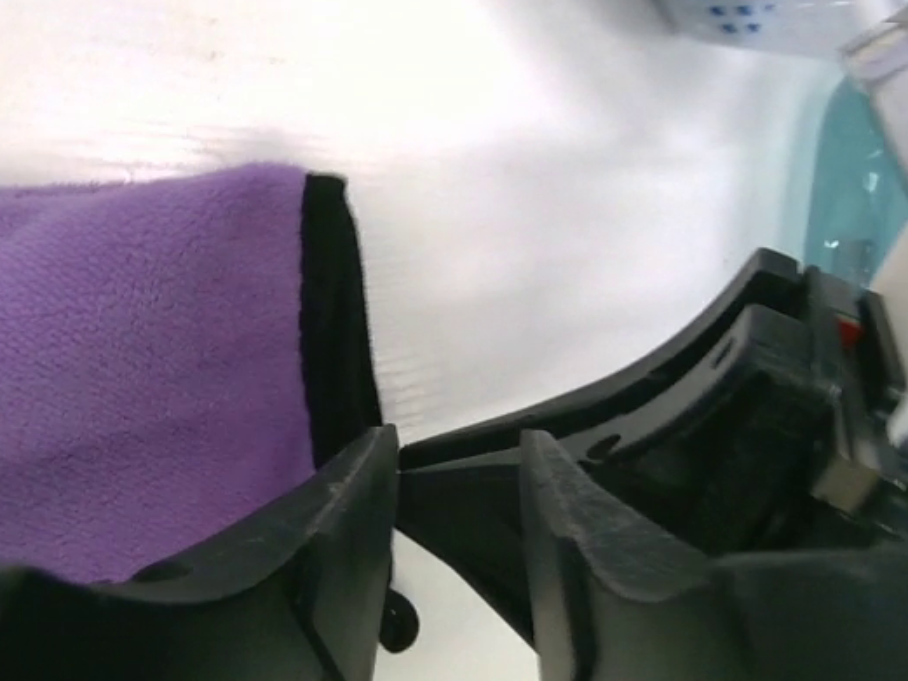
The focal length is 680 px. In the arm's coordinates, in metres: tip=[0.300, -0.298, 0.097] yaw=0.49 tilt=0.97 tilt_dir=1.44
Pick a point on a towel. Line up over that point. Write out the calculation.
Towel: at (149, 349)
Spot straight below the gripper: (315, 385)
Error right in the image ≈ -0.045 m
Error up in the image ≈ 0.016 m
Image right, in the arm's axes = (cos(yaw), sin(yaw)) = (cos(0.49), sin(0.49)) = (0.882, 0.471)
Image up, in the arm's axes = (-sin(yaw), cos(yaw)) = (-0.471, 0.882)
Move = error right · image right + error up · image up = -0.045 · (0.882, 0.471) + 0.016 · (-0.471, 0.882) = (-0.047, -0.007) m
Goal = tip + move = (0.300, -0.298) + (-0.047, -0.007) = (0.253, -0.305) m
Length of the move = √((-0.047)² + (-0.007)²) = 0.048 m
Already lined up (within 0.02 m)? 0.048 ≥ 0.02, so no
